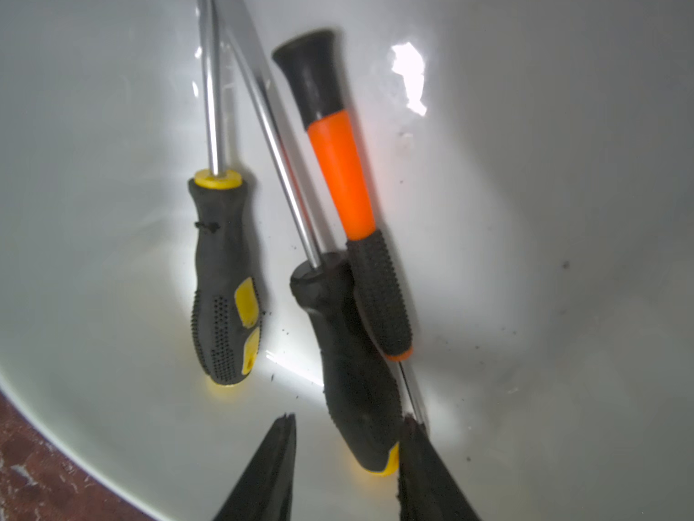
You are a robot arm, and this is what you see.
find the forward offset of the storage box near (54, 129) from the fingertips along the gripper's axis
0.022 m
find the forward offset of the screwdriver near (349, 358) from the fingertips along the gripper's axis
0.022 m
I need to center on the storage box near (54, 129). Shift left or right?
left
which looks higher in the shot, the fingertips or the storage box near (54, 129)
the storage box near (54, 129)
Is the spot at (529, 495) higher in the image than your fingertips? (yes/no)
no
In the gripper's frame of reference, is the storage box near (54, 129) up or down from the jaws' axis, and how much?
up 0.080 m
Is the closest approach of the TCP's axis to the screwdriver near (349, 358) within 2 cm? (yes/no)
yes
